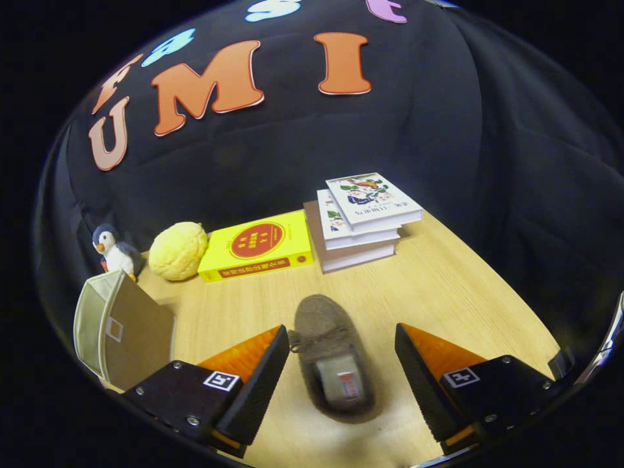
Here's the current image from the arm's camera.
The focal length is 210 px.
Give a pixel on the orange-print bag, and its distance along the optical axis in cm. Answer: The camera can't see the orange-print bag from here.
Compare the depth of the brown moccasin shoe and the spot at 178,286. Which is farther? Answer: My answer is the spot at 178,286.
